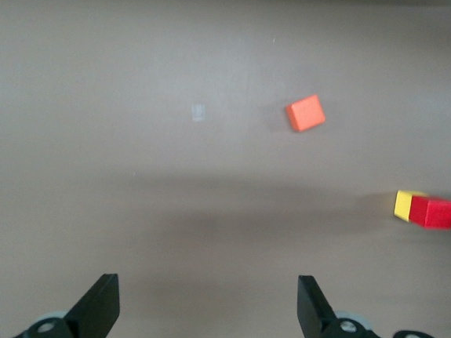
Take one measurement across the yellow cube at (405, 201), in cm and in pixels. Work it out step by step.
Actual size ≈ 5.8 cm
Endpoints: (396, 216), (413, 191)
Apparent size = √((413 − 396)² + (216 − 191)²) = 30 px
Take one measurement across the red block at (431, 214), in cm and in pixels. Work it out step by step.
Actual size ≈ 5.7 cm
Endpoints: (429, 228), (434, 197)
Apparent size = √((434 − 429)² + (228 − 197)²) = 31 px
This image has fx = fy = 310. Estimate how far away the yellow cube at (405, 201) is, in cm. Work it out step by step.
Distance = focal length × actual size / apparent size = 310 × 5.8 / 30 = 59.9 cm
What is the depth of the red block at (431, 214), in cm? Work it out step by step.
Distance = focal length × actual size / apparent size = 310 × 5.7 / 31 = 57.0 cm
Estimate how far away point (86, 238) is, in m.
0.60
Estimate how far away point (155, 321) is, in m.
0.62
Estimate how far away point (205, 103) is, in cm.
56.8
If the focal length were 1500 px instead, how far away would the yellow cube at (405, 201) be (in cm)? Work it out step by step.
Distance = focal length × actual size / apparent size = 1500 × 5.8 / 30 = 290.0 cm
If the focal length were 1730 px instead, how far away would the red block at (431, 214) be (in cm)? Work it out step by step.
Distance = focal length × actual size / apparent size = 1730 × 5.7 / 31 = 318.1 cm
